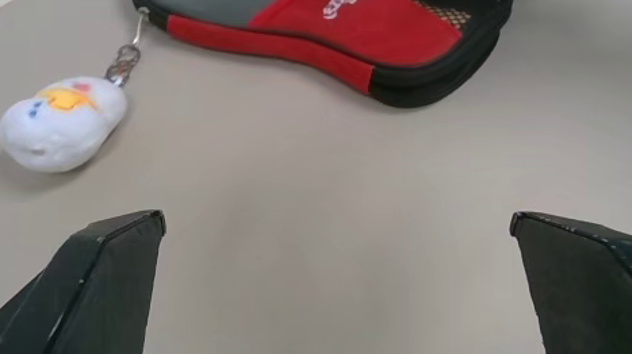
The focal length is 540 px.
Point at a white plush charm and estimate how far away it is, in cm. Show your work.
Position in the image: (50, 133)
Edge pixels: (8, 153), (124, 95)
Apparent span = sqrt((124 - 8)^2 + (153 - 95)^2) = 130 px
Physical span: about 6.8 cm
Depth = focal length * physical span / apparent span = 540 * 6.8 / 130 = 28.2 cm
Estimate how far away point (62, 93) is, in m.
0.283
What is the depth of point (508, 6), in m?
0.300
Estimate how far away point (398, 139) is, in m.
0.276
